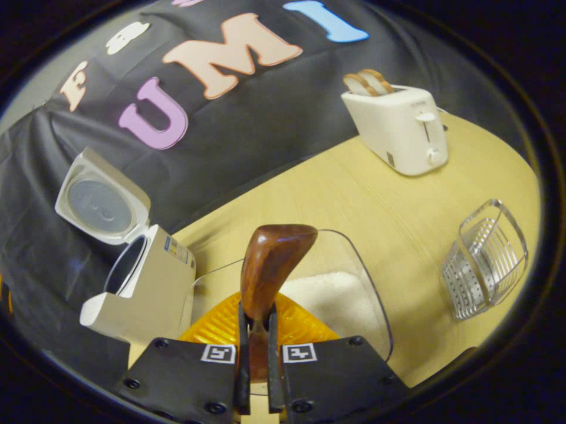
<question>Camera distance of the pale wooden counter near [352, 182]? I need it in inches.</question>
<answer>15.1</answer>
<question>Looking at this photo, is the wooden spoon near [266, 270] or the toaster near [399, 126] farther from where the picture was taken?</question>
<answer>toaster</answer>
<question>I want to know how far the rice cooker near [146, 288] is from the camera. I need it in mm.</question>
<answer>206</answer>
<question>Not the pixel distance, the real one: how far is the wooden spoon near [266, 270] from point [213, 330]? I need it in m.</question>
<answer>0.051</answer>
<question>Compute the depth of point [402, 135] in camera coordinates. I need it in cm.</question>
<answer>23.8</answer>
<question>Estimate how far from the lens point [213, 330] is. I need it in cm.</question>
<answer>7.9</answer>
